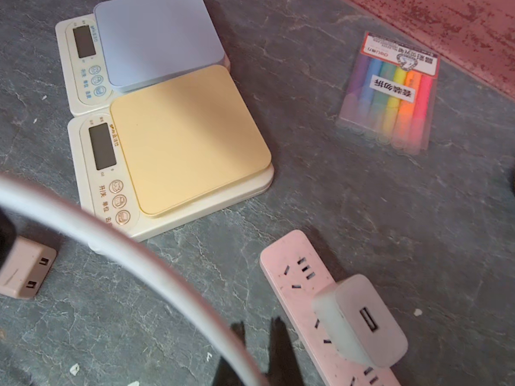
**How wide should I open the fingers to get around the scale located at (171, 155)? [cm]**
17.0 cm

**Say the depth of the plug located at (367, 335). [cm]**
16.7 cm

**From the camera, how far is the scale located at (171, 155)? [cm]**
26.5 cm

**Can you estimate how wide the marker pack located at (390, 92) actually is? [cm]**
9.6 cm

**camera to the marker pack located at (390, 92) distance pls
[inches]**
13.0 in

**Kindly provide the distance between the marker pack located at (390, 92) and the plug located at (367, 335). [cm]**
25.5 cm

